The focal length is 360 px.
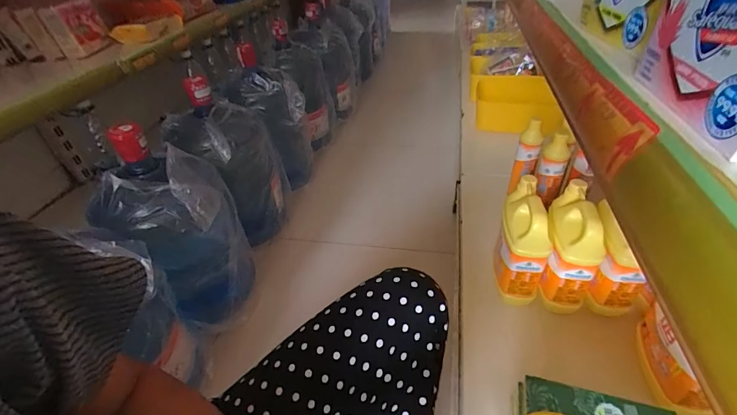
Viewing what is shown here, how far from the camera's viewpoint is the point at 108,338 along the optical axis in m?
0.260

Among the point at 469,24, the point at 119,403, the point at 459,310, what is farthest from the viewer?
the point at 469,24

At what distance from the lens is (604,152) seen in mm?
206

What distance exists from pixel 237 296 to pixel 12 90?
35.46 inches

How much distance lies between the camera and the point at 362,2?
85.24 inches

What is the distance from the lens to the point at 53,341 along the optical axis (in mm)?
199

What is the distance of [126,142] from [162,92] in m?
0.576

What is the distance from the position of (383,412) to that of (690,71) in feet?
1.241

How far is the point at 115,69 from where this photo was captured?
101.3 centimetres

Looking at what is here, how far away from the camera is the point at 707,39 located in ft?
0.532

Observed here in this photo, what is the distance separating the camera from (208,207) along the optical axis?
750mm

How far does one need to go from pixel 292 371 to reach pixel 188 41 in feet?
3.934

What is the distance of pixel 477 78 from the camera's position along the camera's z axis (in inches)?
53.90

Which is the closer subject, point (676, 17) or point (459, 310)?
point (676, 17)

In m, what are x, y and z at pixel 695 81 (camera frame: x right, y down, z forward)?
(0.152, -0.058, 0.168)

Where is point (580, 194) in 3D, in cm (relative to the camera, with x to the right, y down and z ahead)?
(36.8, -2.3, 62.8)

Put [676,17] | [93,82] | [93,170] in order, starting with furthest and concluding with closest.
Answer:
[93,170], [93,82], [676,17]

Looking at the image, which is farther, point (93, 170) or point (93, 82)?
point (93, 170)

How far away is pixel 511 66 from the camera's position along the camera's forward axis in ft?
4.608

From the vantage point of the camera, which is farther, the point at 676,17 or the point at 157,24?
the point at 157,24

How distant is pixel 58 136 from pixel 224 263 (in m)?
0.777

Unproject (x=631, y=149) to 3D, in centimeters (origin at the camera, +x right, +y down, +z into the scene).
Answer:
(13.5, -3.0, 18.7)

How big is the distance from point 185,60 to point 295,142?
41.7cm
